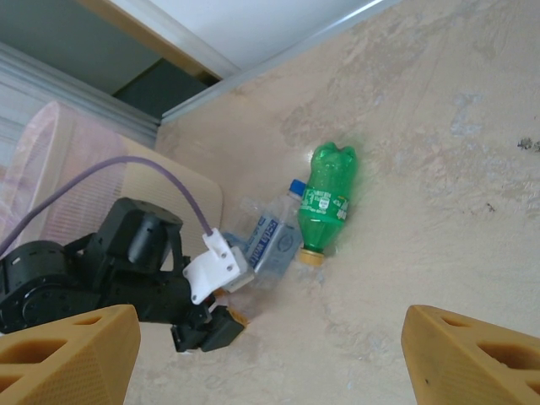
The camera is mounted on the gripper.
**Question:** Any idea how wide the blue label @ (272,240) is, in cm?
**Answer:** 6.7 cm.

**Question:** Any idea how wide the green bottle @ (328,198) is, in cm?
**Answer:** 5.9 cm.

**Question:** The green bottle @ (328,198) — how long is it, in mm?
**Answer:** 141 mm.

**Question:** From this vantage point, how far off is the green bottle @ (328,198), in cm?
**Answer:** 41.1 cm.

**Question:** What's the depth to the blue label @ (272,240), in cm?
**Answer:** 45.1 cm.

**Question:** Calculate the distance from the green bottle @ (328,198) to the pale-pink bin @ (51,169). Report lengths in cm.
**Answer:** 33.2 cm.

